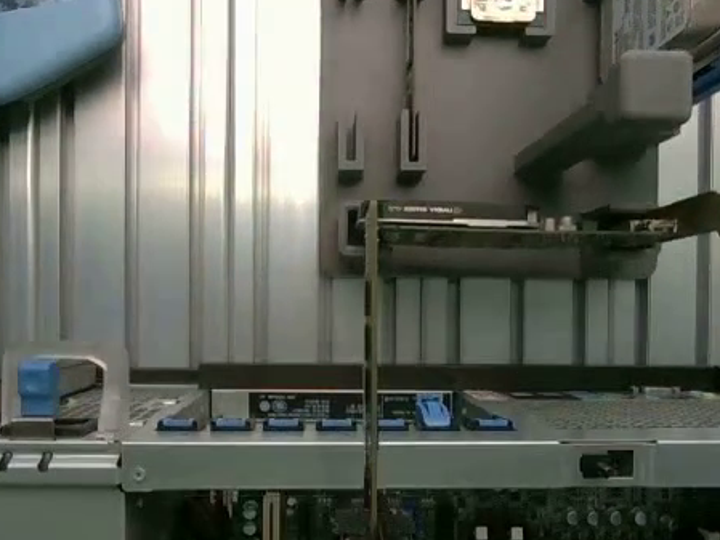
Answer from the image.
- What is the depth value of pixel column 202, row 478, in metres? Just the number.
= 0.213
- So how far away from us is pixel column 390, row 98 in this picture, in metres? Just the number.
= 0.392
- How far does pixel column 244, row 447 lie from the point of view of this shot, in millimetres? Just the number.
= 215
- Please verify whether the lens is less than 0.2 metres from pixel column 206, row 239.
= No
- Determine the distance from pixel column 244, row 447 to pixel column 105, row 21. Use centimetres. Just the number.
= 26.5
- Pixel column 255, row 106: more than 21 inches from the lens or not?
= No
